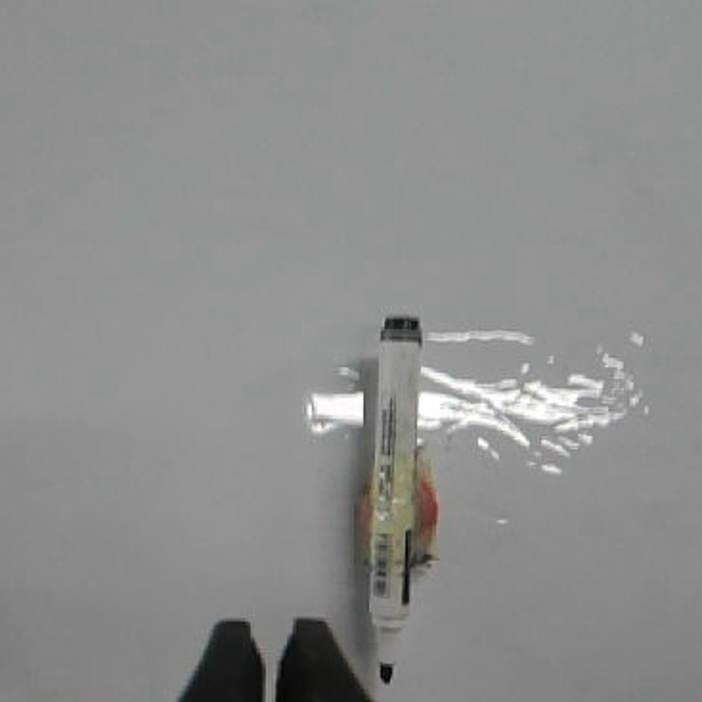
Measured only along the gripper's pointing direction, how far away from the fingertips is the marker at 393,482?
21.4 cm.

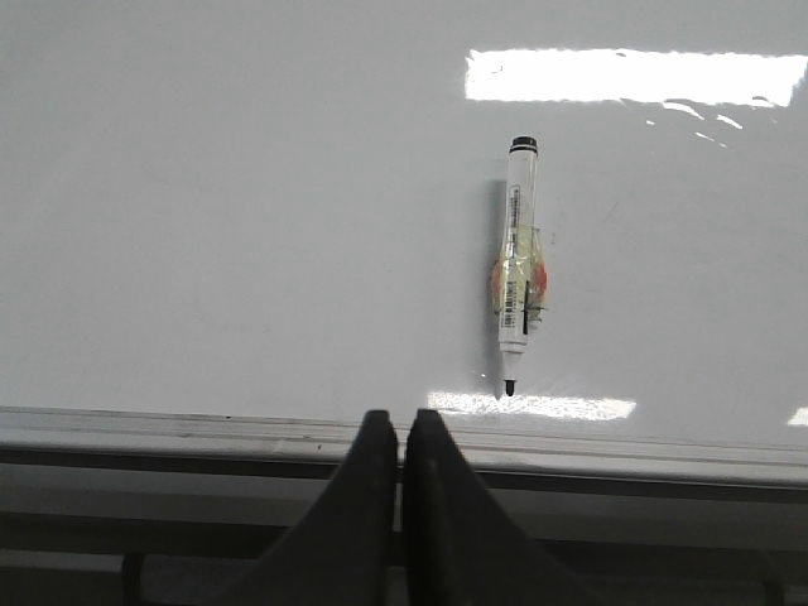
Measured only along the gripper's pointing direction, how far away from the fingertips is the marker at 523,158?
23.5 cm.

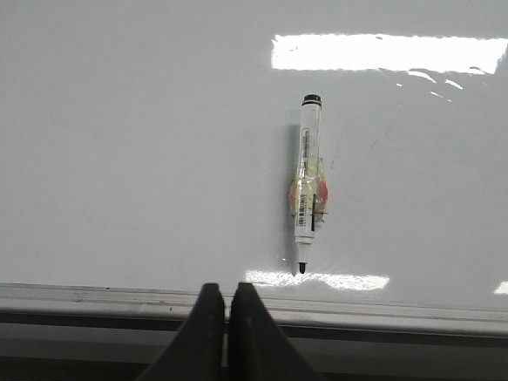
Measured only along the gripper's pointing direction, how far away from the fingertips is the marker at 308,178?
20.5 cm.

